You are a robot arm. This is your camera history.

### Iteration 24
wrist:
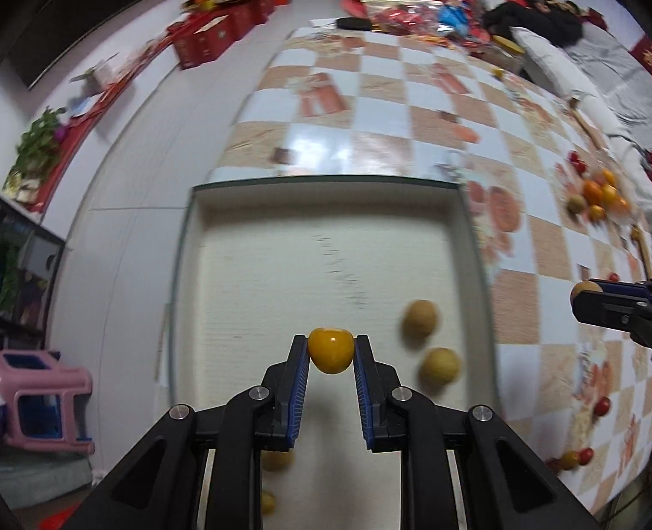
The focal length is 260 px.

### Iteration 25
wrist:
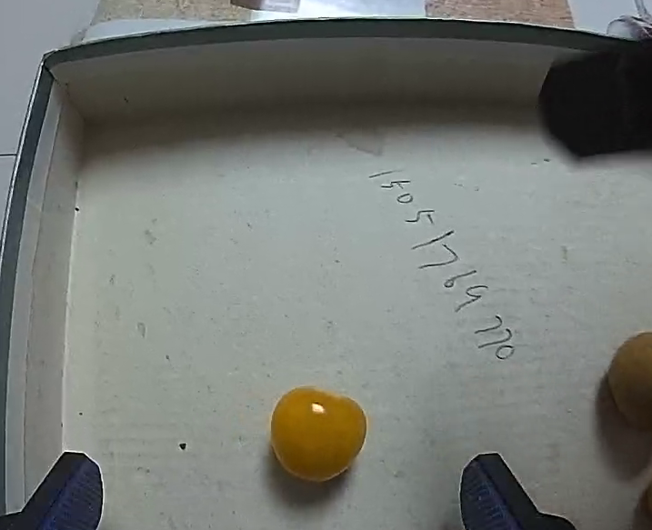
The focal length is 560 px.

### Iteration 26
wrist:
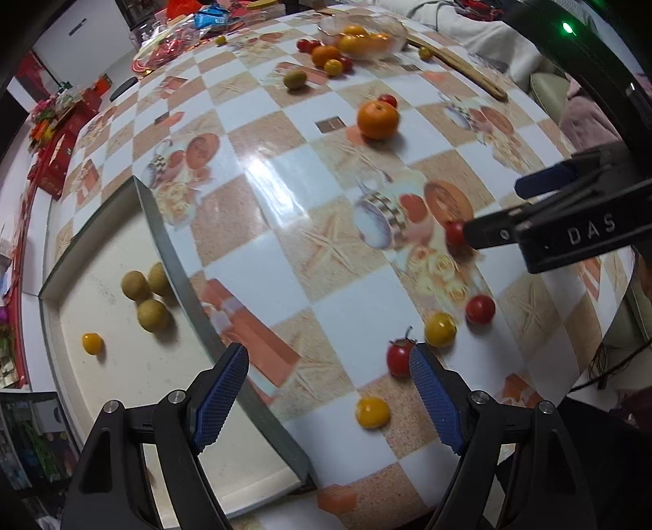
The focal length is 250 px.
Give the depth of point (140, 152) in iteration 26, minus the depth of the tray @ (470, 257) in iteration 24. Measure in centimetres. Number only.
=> 5.2

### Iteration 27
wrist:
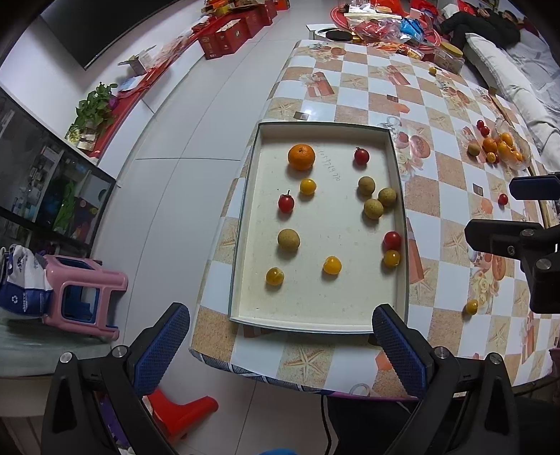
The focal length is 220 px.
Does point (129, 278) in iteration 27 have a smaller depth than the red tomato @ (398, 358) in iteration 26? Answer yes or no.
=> no
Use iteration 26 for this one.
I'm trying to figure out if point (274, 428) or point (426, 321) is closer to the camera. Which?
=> point (274, 428)
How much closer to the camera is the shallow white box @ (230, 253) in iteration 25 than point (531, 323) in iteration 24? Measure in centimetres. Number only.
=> 2.4
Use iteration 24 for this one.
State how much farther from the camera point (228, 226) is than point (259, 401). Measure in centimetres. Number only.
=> 12.6
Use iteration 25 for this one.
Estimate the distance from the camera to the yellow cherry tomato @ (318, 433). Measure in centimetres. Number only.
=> 12.1
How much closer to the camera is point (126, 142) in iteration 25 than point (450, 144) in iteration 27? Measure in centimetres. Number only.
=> 14.2
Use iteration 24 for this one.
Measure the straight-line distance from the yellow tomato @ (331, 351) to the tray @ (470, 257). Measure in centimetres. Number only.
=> 13.1
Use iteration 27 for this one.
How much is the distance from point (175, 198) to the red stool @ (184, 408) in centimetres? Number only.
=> 97.5
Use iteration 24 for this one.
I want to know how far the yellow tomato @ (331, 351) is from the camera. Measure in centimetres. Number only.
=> 11.0
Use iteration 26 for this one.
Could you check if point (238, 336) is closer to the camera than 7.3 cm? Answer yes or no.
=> no
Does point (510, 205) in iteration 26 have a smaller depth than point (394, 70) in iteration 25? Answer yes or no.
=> no
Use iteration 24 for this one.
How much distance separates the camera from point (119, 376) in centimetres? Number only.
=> 66.9
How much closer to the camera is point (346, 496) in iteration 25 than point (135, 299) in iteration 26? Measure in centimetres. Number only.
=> 3.0
